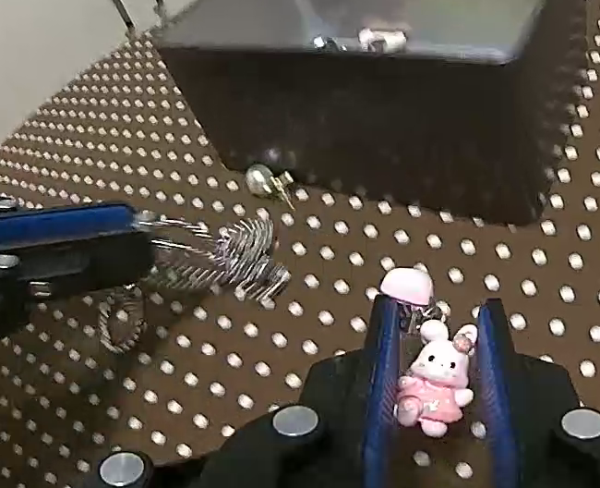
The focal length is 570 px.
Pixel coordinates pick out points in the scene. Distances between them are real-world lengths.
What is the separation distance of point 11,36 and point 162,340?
0.700 metres

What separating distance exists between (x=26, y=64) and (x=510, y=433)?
2.753 feet

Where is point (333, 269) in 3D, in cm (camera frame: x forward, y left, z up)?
(19.5, -1.1, -0.9)

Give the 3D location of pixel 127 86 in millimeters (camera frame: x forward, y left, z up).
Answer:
(338, 111, 94)

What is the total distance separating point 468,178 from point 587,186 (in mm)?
45

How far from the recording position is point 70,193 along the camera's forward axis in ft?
0.938

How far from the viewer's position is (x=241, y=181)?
241 mm

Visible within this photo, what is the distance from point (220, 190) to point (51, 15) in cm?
67.6

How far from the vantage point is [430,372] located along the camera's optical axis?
12.1 centimetres

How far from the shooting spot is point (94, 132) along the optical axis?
1.038 ft

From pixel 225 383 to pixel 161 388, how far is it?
26 millimetres

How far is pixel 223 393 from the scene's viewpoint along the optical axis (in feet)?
0.598

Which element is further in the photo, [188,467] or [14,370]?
[14,370]

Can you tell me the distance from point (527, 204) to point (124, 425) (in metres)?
0.155

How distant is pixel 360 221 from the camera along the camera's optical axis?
20.4cm

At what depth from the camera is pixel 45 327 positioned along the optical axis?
0.232 metres

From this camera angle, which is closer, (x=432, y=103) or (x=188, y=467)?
(x=188, y=467)

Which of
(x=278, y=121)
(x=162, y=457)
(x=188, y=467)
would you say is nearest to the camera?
(x=188, y=467)

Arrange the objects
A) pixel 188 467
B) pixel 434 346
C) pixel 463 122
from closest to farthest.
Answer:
pixel 188 467 < pixel 434 346 < pixel 463 122

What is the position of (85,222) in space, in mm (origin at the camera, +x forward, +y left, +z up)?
(182, 72, 5)

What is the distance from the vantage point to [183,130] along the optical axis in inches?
11.14

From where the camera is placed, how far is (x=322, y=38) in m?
0.160

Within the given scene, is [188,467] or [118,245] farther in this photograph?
[118,245]
